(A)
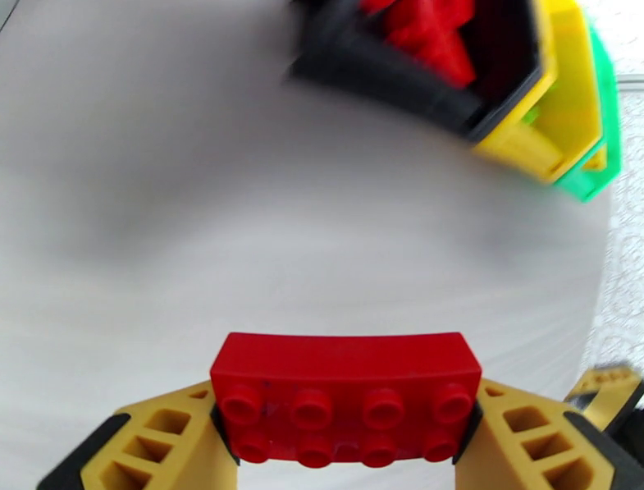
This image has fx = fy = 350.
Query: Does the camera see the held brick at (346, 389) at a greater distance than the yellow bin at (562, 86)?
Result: no
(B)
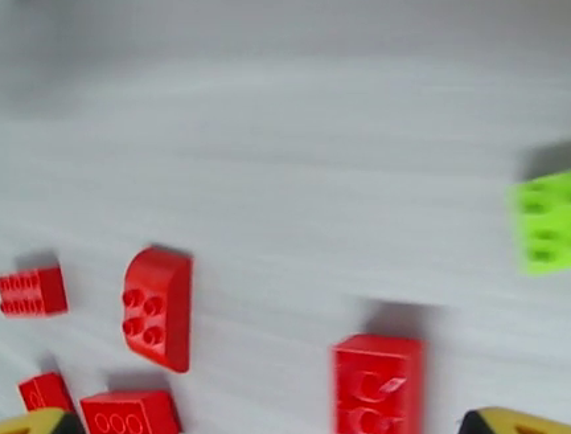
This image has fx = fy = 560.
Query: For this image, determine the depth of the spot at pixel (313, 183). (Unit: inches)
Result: 9.4 inches
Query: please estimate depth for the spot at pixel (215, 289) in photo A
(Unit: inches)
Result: 5.9 inches
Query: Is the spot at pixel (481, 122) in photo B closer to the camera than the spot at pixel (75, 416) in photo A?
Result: no
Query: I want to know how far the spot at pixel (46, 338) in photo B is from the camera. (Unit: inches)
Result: 14.6 inches
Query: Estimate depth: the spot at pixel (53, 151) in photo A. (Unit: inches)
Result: 4.1 inches
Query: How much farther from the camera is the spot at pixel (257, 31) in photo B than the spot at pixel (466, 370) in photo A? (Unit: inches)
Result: 7.1 inches
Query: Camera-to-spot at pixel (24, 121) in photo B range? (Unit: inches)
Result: 14.5 inches
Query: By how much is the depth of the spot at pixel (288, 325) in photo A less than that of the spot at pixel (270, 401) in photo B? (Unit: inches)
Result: 3.5 inches
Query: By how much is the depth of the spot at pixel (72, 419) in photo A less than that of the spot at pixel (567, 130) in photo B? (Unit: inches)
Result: 2.5 inches
